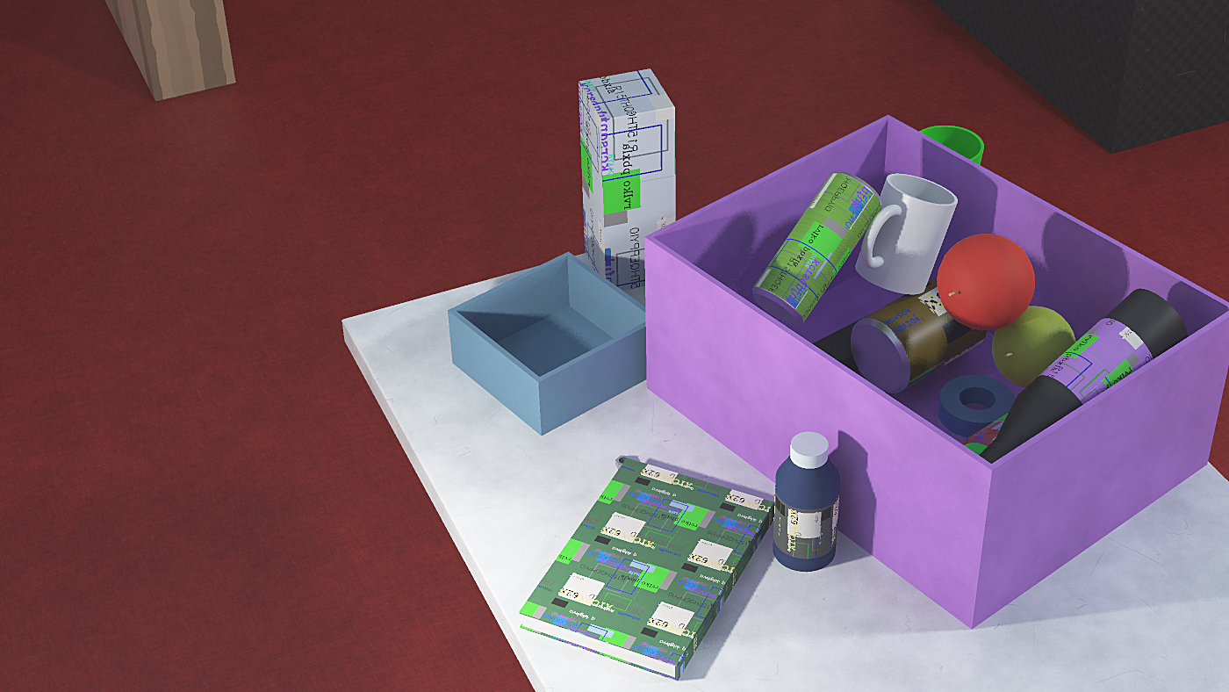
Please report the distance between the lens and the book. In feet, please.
~5.4 ft.
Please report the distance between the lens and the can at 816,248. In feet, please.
~5.6 ft.
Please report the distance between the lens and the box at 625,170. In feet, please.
~6.1 ft.
